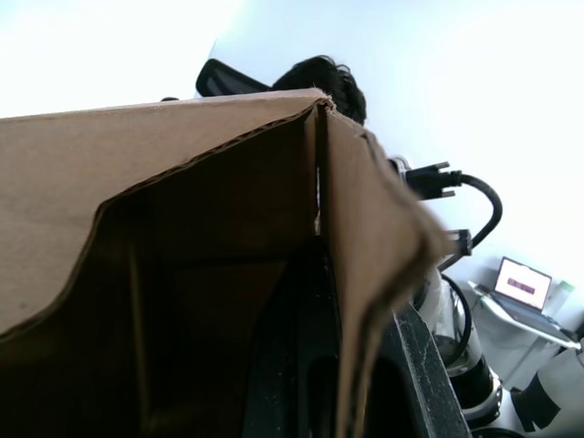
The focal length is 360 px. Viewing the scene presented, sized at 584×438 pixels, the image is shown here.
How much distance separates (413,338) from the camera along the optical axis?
6.4cm

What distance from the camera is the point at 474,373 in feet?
0.999

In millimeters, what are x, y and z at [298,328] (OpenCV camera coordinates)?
(1, 20, 65)

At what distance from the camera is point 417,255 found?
0.147 feet

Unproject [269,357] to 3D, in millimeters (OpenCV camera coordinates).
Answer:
(-4, 24, 62)

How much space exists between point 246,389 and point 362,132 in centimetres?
4.7

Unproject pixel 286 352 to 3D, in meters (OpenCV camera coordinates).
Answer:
(-0.001, 0.023, 0.062)

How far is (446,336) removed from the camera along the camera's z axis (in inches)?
11.02

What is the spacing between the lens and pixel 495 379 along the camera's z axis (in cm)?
32.3

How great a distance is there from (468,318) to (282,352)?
10.90 inches

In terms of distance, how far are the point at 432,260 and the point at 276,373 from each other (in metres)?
0.033

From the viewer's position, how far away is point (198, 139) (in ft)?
0.198

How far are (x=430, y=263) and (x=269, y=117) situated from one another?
0.037 metres

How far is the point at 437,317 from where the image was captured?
0.883 feet

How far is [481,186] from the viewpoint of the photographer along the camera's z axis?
21.8cm

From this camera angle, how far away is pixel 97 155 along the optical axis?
61 millimetres

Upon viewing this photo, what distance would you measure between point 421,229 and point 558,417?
365 mm
